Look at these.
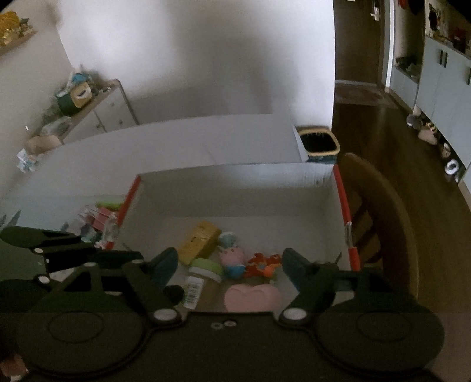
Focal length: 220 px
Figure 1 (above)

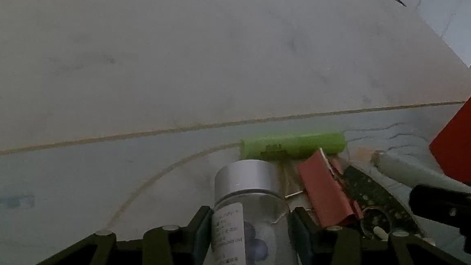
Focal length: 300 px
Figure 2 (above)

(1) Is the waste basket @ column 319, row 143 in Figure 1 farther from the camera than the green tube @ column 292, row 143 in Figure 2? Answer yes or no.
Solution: Yes.
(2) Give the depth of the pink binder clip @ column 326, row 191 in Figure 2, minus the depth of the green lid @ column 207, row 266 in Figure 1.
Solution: -7.1 cm.
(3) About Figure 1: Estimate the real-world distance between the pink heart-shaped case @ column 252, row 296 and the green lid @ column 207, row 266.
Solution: About 6.6 cm.
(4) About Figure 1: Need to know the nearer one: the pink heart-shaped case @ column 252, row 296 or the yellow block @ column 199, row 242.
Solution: The pink heart-shaped case.
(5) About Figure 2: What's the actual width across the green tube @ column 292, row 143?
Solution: About 1.7 cm.
